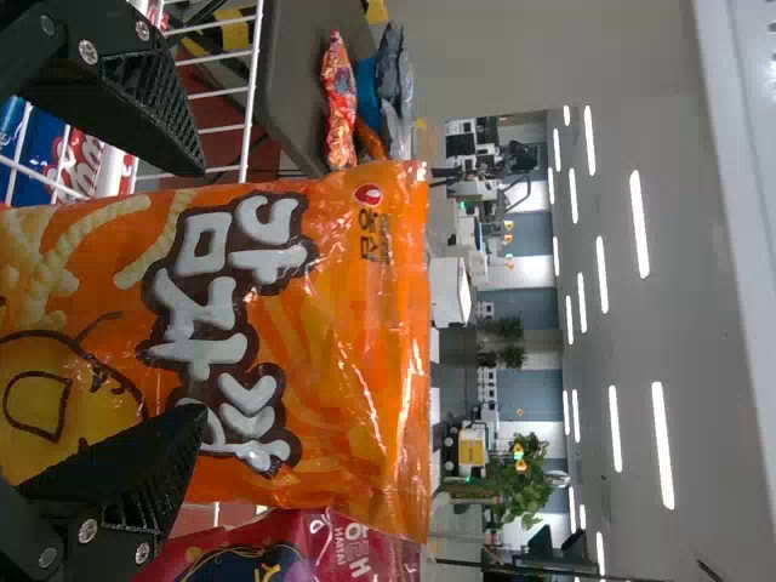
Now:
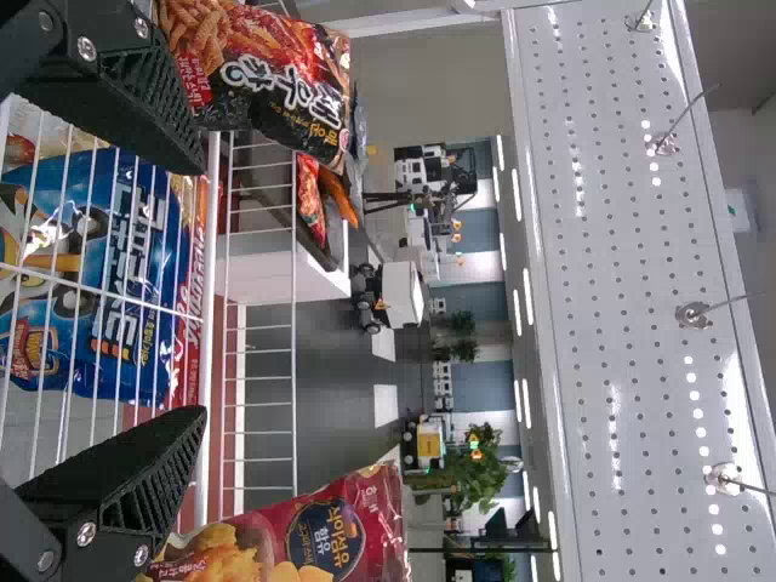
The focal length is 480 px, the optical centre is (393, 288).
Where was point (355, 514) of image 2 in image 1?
[317, 579]
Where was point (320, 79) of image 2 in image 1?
out of view
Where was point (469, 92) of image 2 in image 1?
[534, 50]
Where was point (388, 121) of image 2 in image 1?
[439, 87]
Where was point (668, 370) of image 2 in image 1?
out of view
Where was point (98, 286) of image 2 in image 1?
out of view
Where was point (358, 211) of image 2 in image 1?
hidden
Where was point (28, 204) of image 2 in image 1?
out of view
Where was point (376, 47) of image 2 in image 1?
out of view
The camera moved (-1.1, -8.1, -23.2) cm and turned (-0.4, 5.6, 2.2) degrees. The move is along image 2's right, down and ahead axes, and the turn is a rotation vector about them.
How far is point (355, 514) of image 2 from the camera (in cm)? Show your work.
In image 1: (317, 579)
Lens distortion: small
With the camera's turn undone = (317, 579) rotated by (0.4, -5.6, -2.2) degrees = (280, 584)
Parallax in x = 280 - 355 = -75 px
Pixels from centre = 280 - 393 = -113 px
Depth = (focal length · move right - pixels from centre · move ahead) / parallax = (480 · (-1.1) - (-113) · (-23.2)) / (-75) = (-528 - 2621.6) / (-75) = -3149.6 / (-75) = 42.0 cm
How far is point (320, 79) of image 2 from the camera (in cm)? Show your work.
In image 1: out of view, so can't triangulate
Estimated depth ≈ 50.4 cm
